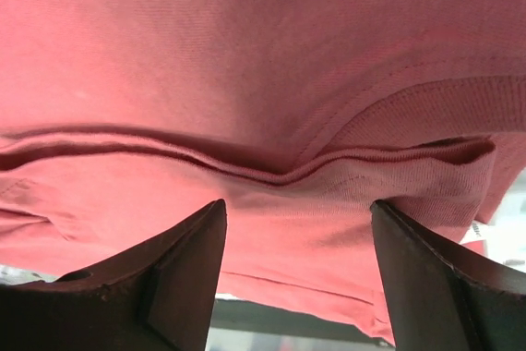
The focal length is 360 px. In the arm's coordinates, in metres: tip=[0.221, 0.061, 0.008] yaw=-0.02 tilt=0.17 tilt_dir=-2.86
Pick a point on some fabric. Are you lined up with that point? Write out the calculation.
Fabric: pixel (300, 81)
Spot straight below the gripper: (299, 209)
Error right in the picture ≈ 0.001 m
Error up in the picture ≈ 0.064 m
Picture right, in the arm's axes = (cos(yaw), sin(yaw)) = (cos(-0.02), sin(-0.02)) = (1.000, -0.020)
Picture up, in the arm's axes = (-sin(yaw), cos(yaw)) = (0.020, 1.000)
Move = error right * picture right + error up * picture up = 0.001 * (1.000, -0.020) + 0.064 * (0.020, 1.000) = (0.002, 0.064) m
Target = tip + move = (0.221, 0.061) + (0.002, 0.064) = (0.223, 0.125) m
Distance to move = sqrt(0.002^2 + 0.064^2) = 0.064 m
Lined up (within 0.02 m)? 0.064 >= 0.02, so no
